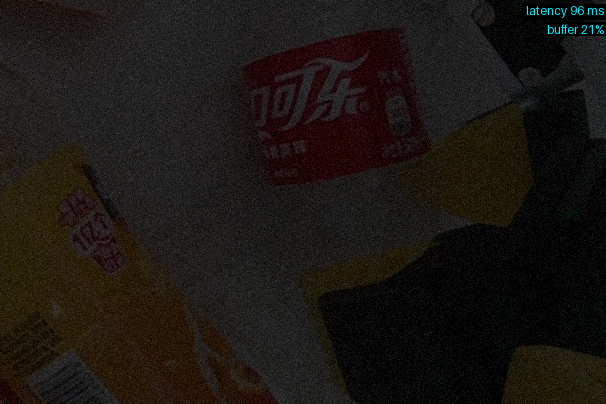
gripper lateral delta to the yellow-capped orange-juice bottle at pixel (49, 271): 5 cm left
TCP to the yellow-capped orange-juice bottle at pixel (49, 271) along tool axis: 6 cm
